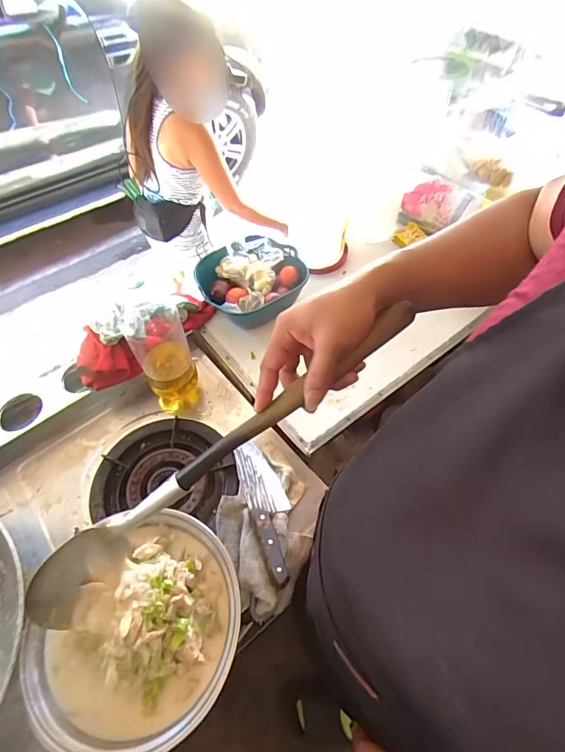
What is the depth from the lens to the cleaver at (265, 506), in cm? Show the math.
Edges: (241, 446), (288, 582)
True span across the line of sight ~ 23.9 cm
Apparent span = sqrt((288 - 241)**2 + (582 - 446)**2) = 144 px
Focal length ~ 410 px
Distance = focal length * true span / apparent span = 410 * 23.9 / 144 = 68.0 cm
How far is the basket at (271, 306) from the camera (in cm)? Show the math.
Edges: (206, 301), (294, 247)
True span across the line of sight ~ 22.0 cm
Apparent span = sqrt((294 - 206)**2 + (301 - 247)**2) = 103 px
Distance = focal length * true span / apparent span = 410 * 22.0 / 103 = 87.6 cm
